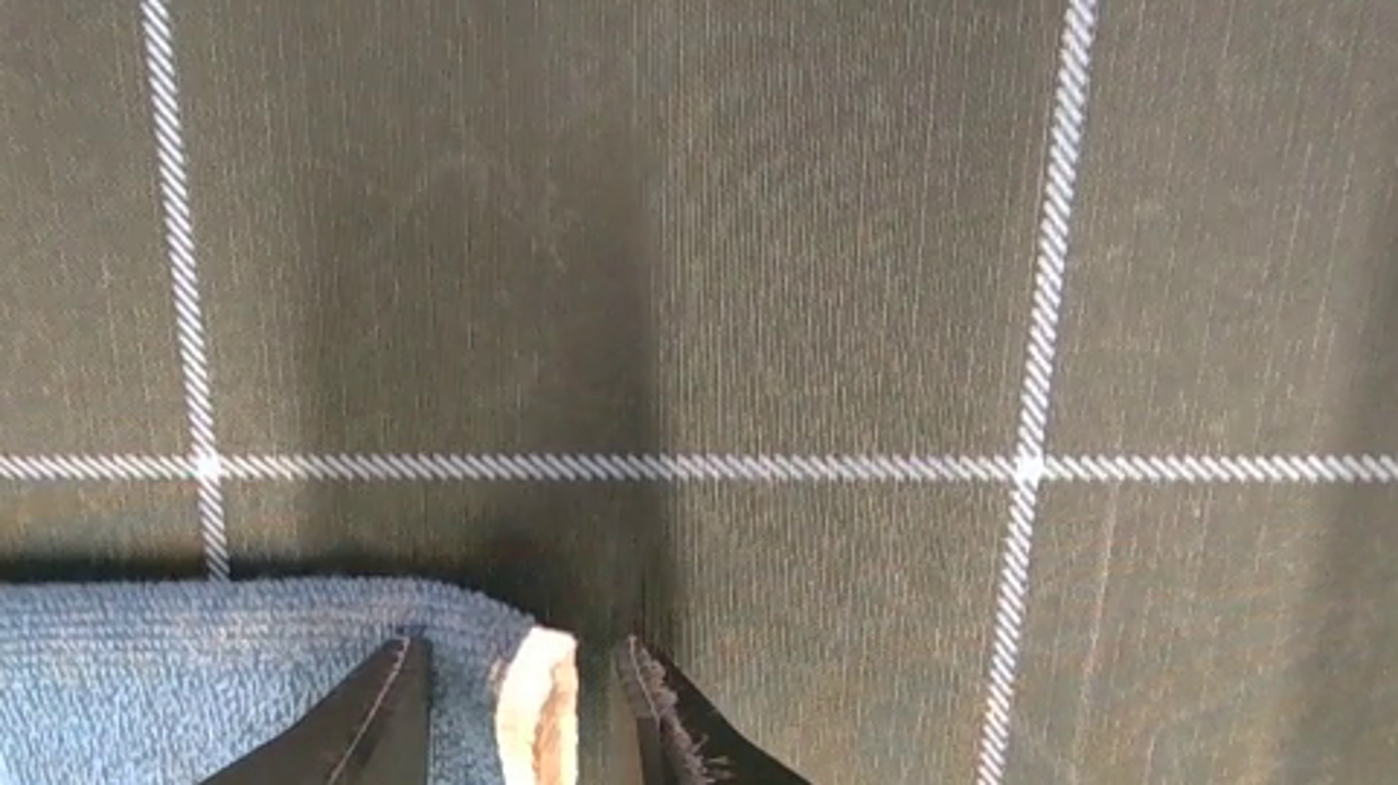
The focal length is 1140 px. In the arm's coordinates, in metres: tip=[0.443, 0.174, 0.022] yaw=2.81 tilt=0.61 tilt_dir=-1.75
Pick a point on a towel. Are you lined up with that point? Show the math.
Towel: pixel (18, 716)
Spot straight below the gripper: (515, 670)
Error right in the image ≈ -0.069 m
Error up in the image ≈ -0.010 m
Image right, in the arm's axes = (cos(yaw), sin(yaw)) = (cos(2.81), sin(2.81)) = (-0.946, 0.326)
Image up, in the arm's axes = (-sin(yaw), cos(yaw)) = (-0.326, -0.946)
Move = error right × image right + error up × image up = -0.069 × (-0.946, 0.326) + (-0.010) × (-0.326, -0.946) = (0.069, -0.013) m
Target = tip + move = (0.443, 0.174) + (0.069, -0.013) = (0.512, 0.161) m
Length of the move = √(0.069² + (-0.013)²) = 0.070 m
Lined up (within 0.02 m)? 0.070 ≥ 0.02, so no
